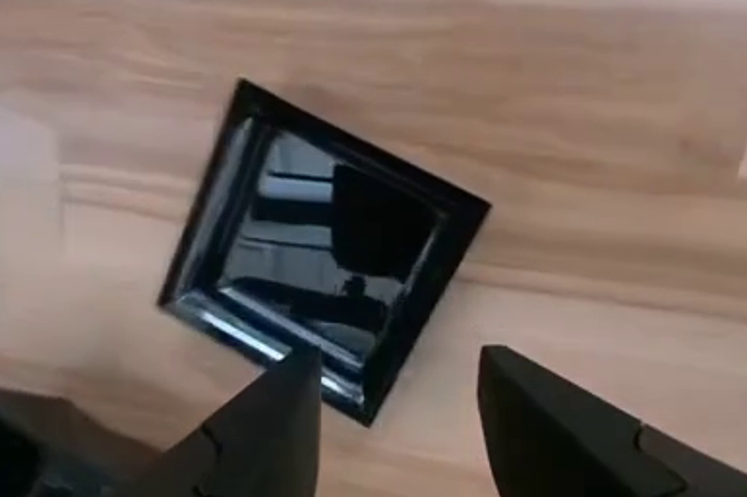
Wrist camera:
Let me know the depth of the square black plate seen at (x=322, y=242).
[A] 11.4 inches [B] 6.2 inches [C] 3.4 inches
B
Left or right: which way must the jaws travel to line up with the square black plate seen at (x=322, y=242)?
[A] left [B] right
A
